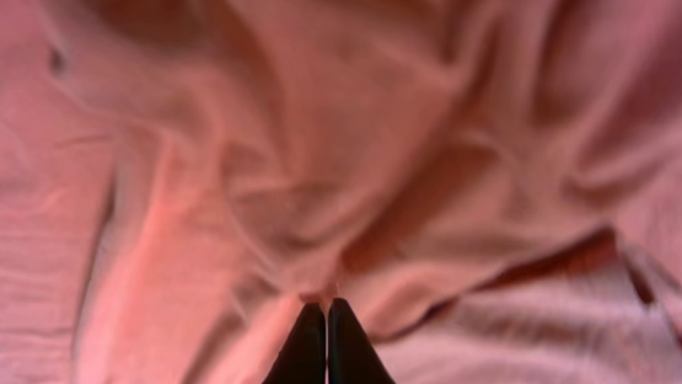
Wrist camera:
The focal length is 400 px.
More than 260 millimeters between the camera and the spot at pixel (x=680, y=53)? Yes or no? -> No
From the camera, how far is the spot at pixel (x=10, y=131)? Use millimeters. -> 176 millimeters
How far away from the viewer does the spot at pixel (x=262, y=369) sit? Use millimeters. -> 271 millimeters
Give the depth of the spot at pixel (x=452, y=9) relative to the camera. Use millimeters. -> 121 millimeters
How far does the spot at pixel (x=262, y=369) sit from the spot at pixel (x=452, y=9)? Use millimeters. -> 247 millimeters
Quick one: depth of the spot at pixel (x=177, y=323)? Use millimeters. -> 252 millimeters
